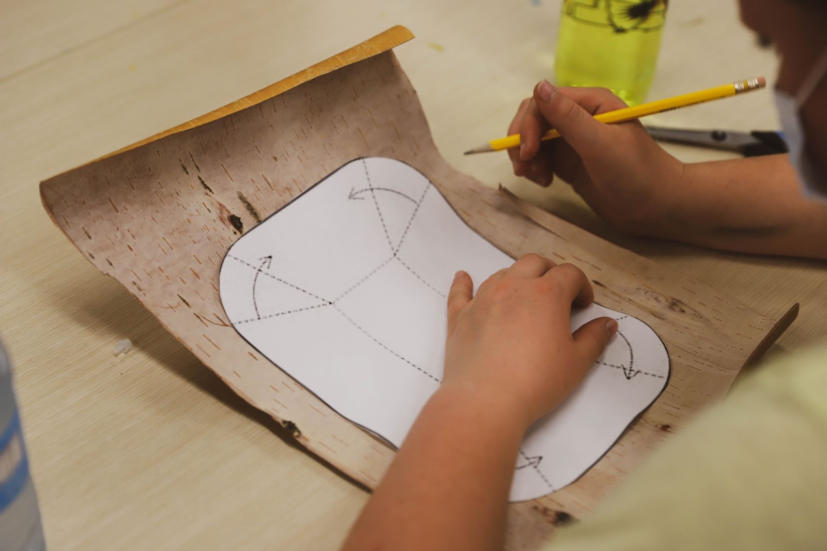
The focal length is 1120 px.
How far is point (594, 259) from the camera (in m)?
0.626
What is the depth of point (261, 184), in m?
0.621
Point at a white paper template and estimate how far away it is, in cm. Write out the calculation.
Pixel: (392, 316)
Edges: (246, 233), (627, 425)
Span in the image = sqrt((627 - 246)^2 + (425 - 233)^2) = 427 px
Physical span: about 22.4 cm
Depth = focal length * physical span / span in the image = 1120 * 22.4 / 427 = 58.8 cm
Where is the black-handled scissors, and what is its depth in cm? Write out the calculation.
Pixel: (723, 140)
Edges: (646, 128), (786, 147)
Span in the image = sqrt((786 - 646)^2 + (147 - 128)^2) = 141 px
Physical span: about 9.0 cm
Depth = focal length * physical span / span in the image = 1120 * 9.0 / 141 = 71.5 cm
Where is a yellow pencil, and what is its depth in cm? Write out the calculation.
Pixel: (641, 111)
Edges: (467, 151), (765, 79)
Span in the image = sqrt((765 - 467)^2 + (151 - 79)^2) = 307 px
Physical span: about 17.3 cm
Depth = focal length * physical span / span in the image = 1120 * 17.3 / 307 = 63.1 cm
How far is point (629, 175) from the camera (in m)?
0.639
